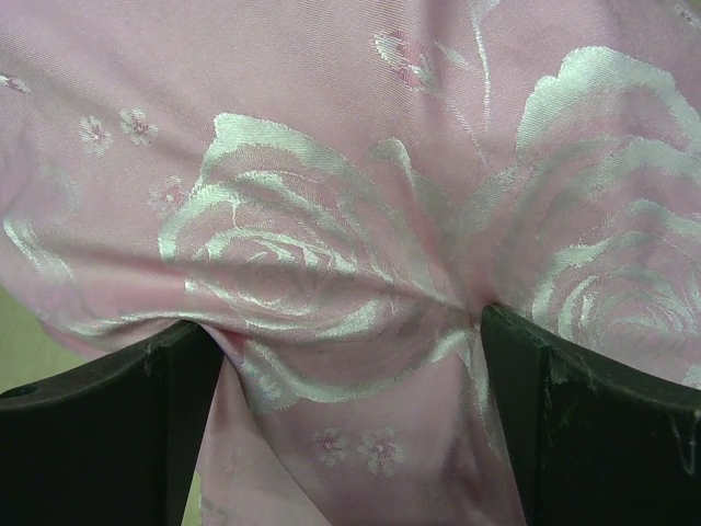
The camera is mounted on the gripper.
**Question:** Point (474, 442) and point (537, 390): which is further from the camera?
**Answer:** point (474, 442)

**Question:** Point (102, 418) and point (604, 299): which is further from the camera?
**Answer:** point (604, 299)

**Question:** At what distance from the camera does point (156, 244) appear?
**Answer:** 5.1 inches

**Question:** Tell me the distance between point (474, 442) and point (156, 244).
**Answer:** 4.7 inches

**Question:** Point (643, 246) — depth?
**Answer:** 5.5 inches

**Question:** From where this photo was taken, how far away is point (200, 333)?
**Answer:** 5.0 inches

